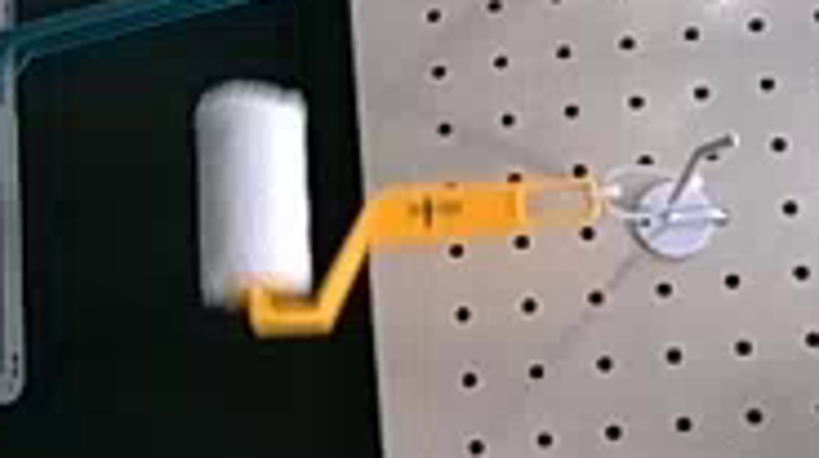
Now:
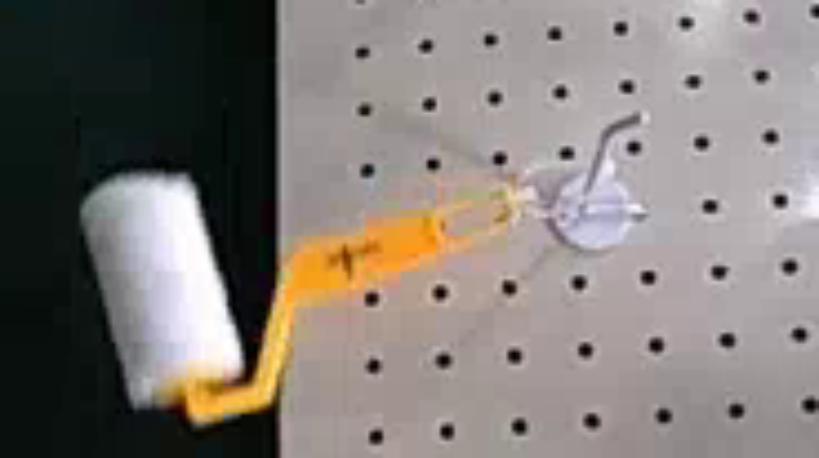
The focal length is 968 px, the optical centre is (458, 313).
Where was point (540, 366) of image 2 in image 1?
[630, 373]
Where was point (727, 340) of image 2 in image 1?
[813, 339]
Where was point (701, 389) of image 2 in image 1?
[789, 388]
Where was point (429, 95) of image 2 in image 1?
[507, 111]
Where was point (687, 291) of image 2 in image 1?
[771, 293]
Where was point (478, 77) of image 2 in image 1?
[554, 91]
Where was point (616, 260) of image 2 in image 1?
[700, 265]
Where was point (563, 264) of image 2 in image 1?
[647, 272]
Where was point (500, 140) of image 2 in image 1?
[579, 152]
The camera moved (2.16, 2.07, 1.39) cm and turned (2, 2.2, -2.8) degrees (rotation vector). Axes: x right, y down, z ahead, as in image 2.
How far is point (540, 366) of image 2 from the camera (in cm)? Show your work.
In image 1: (630, 373)
Lens distortion: small
Corrected for the turn = (630, 373) rotated by (-2, -2.2, 2.8) degrees = (588, 414)
Disparity in x = 588 - 540 = 48 px
Pixels from centre = 588 - 458 = 130 px
Depth = (focal length × move right - pixels from centre × move ahead) / disparity = (968 × 2.16 - 130 × 1.39) / 48 = (2090.88 - 180.7) / 48 = 1910.18 / 48 = 39.8 cm
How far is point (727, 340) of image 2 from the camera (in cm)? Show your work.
In image 1: (813, 339)
Lens distortion: small
Corrected for the turn = (813, 339) rotated by (-2, -2.2, 2.8) degrees = (770, 389)
Disparity in y = 389 - 340 = 49 px
Pixels from centre = 389 - 313 = 76 px
Depth = (focal length × move down - pixels from centre × move ahead) / disparity = (968 × 2.07 - 76 × 1.39) / 49 = (2003.76 - 105.64) / 49 = 1898.12 / 49 = 38.7 cm
